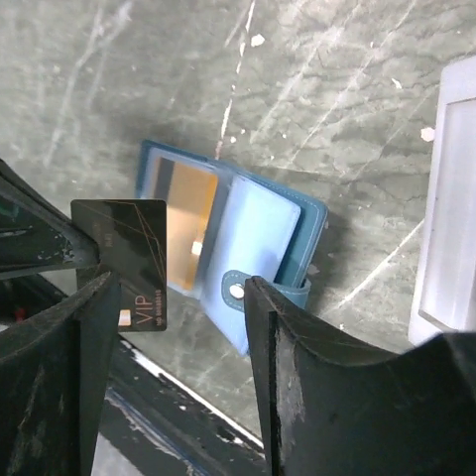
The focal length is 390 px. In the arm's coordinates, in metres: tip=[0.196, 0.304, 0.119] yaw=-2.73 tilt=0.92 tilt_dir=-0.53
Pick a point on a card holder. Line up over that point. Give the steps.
Card holder: at (225, 288)
Going straight down, the gripper lands at: (278, 246)
Gap right in the image ≈ -0.021 m
Gap up in the image ≈ -0.023 m
Image right, in the arm's axes = (cos(yaw), sin(yaw)) = (cos(-2.73), sin(-2.73)) = (-0.916, -0.400)
Image up, in the arm's axes = (-sin(yaw), cos(yaw)) = (0.400, -0.916)
Move = gap right × image right + gap up × image up = -0.021 × (-0.916, -0.400) + (-0.023) × (0.400, -0.916) = (0.010, 0.029) m
New position = tip + move = (0.196, 0.304) + (0.010, 0.029) = (0.206, 0.333) m
Distance to move = √(0.010² + 0.029²) = 0.031 m
Already lined up (within 0.02 m)? 0.031 ≥ 0.02, so no
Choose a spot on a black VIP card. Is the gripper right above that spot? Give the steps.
Black VIP card: at (128, 228)
Going straight down, the gripper lands at: (278, 246)
Gap right in the image ≈ -0.076 m
Gap up in the image ≈ 0.007 m
Image right, in the arm's axes = (cos(yaw), sin(yaw)) = (cos(-2.73), sin(-2.73)) = (-0.916, -0.400)
Image up, in the arm's axes = (-sin(yaw), cos(yaw)) = (0.400, -0.916)
Move = gap right × image right + gap up × image up = -0.076 × (-0.916, -0.400) + 0.007 × (0.400, -0.916) = (0.072, 0.024) m
New position = tip + move = (0.196, 0.304) + (0.072, 0.024) = (0.268, 0.328) m
Distance to move = √(0.072² + 0.024²) = 0.076 m
Lined up (within 0.02 m)? 0.076 ≥ 0.02, so no
